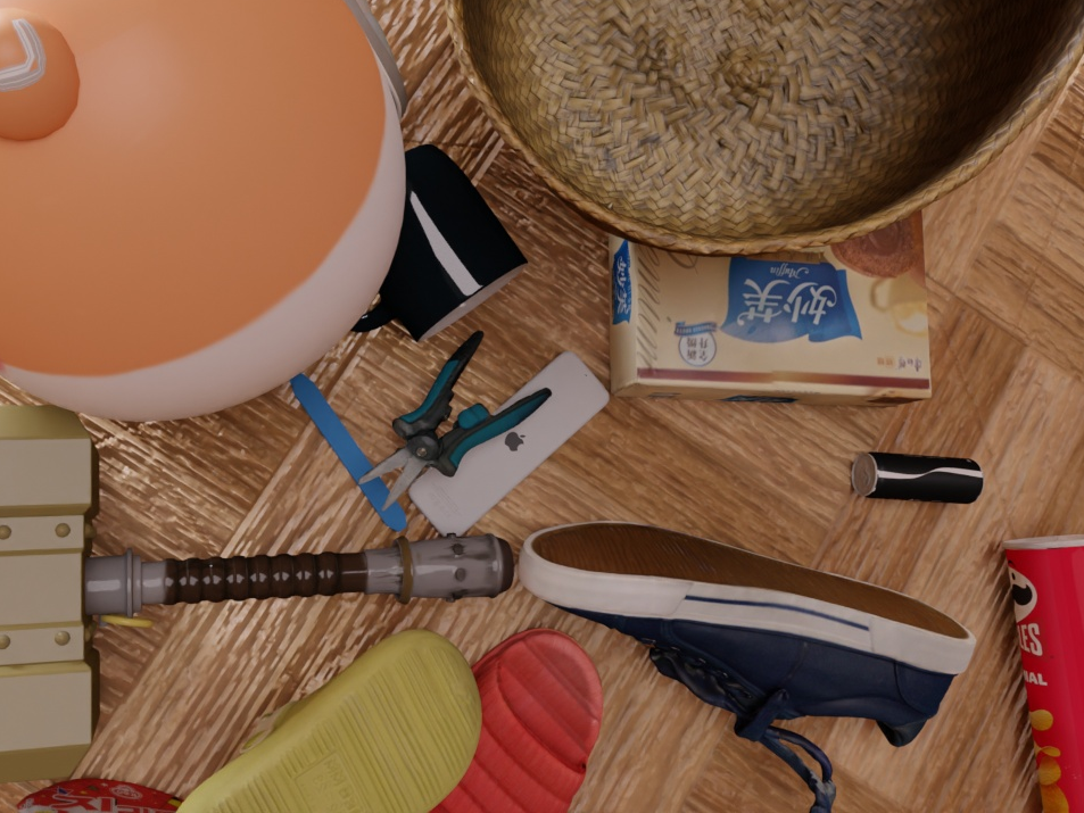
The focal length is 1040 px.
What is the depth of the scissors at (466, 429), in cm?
64.4
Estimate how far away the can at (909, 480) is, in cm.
71.1
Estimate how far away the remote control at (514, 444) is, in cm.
67.6
